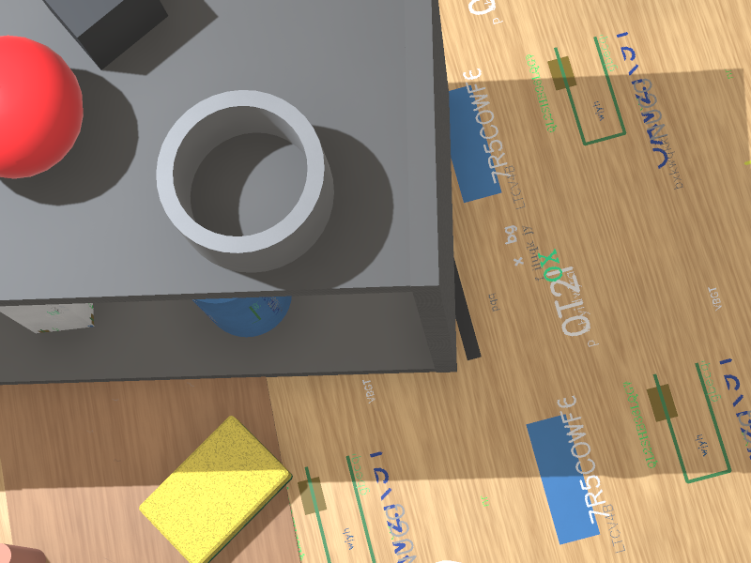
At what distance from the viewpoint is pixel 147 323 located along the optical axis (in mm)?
1179

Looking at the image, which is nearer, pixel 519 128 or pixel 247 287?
pixel 247 287

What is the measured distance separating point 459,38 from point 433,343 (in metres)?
0.30

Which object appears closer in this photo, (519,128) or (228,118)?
(228,118)

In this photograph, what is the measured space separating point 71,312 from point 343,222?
1.077 ft

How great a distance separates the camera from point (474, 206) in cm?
119.4

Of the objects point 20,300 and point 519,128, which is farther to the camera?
point 519,128

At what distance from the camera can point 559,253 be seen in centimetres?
117.9

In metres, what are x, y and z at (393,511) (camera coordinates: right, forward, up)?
(0.014, 1.146, -0.175)

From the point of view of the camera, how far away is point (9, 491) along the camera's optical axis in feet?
3.85

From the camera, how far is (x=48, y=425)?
3.878 ft

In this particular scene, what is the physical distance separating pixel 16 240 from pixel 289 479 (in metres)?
0.34

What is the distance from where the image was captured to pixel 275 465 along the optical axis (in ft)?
3.72

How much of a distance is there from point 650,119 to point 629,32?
7.5 centimetres

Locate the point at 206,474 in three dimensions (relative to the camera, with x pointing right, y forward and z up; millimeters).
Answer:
(-127, 1137, -145)

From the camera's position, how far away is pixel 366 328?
1163 millimetres

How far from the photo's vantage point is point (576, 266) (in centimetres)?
117.6

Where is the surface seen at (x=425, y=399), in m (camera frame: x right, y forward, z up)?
(0.039, 1.163, -0.091)

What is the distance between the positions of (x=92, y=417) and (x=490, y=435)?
31.0 centimetres

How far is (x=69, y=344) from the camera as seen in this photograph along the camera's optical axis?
1180 mm

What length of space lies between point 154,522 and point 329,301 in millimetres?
213
